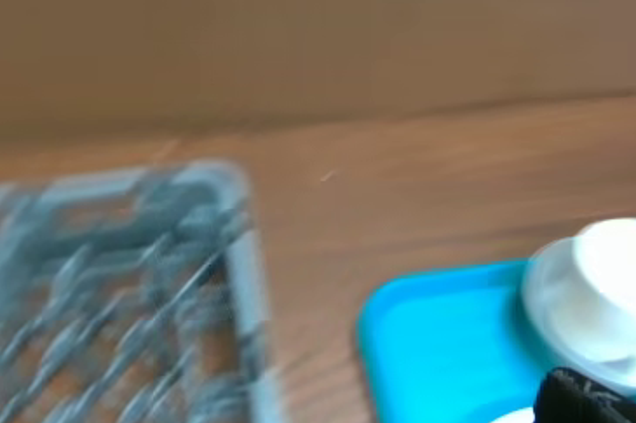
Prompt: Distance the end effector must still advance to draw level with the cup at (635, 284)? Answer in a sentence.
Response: Along the tool axis, the cup at (635, 284) sits beyond the tool tip by 8.8 inches.

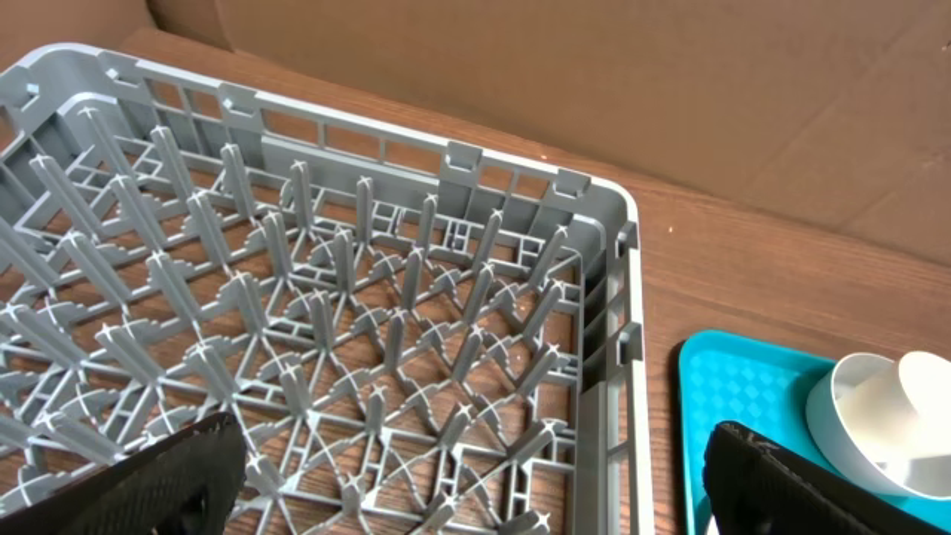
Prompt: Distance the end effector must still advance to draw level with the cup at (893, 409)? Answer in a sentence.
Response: Along the tool axis, the cup at (893, 409) sits beyond the tool tip by 8.5 inches.

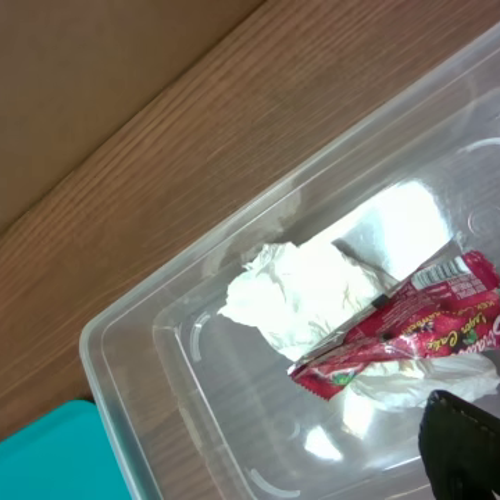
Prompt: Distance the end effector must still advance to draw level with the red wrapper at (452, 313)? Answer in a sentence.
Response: Along the tool axis, the red wrapper at (452, 313) sits beyond the tool tip by 5.5 inches.

